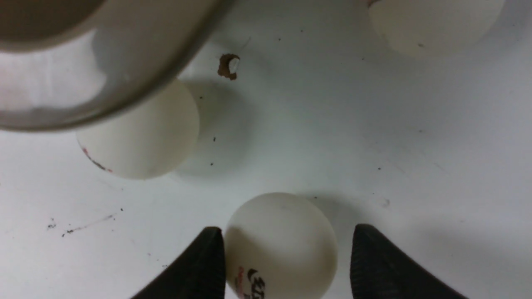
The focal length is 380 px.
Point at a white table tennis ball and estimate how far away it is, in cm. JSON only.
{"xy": [279, 239], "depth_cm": 11.4}
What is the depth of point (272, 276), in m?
0.113
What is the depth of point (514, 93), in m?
0.137
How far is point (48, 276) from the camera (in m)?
0.163
